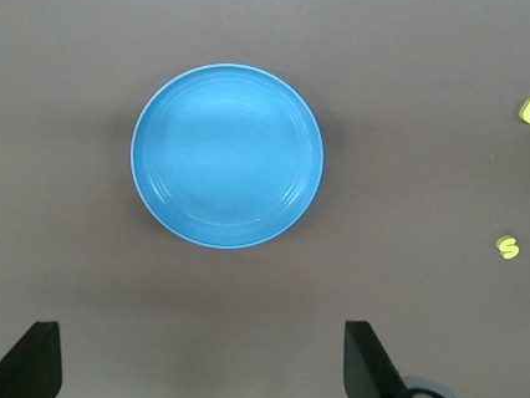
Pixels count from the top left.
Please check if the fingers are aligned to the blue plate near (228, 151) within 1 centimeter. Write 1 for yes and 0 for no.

0

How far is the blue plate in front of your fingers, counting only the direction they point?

35.1 centimeters

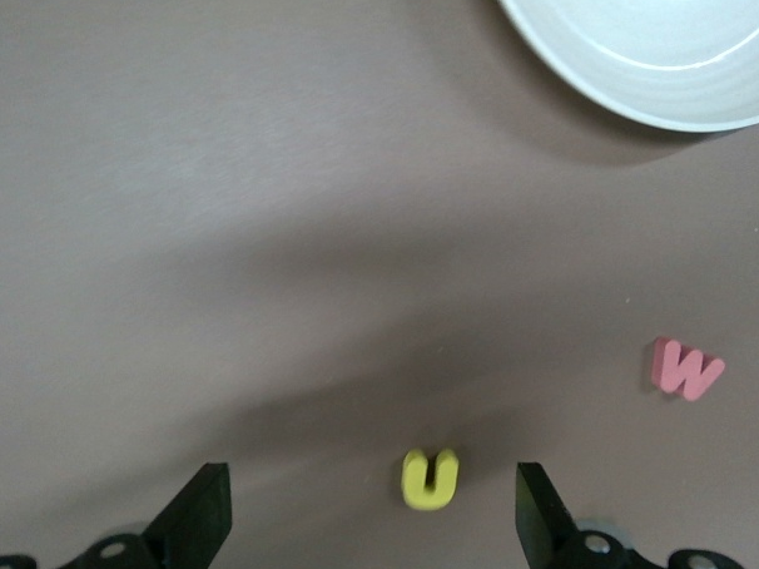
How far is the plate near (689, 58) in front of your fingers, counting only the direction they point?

5.3 centimeters

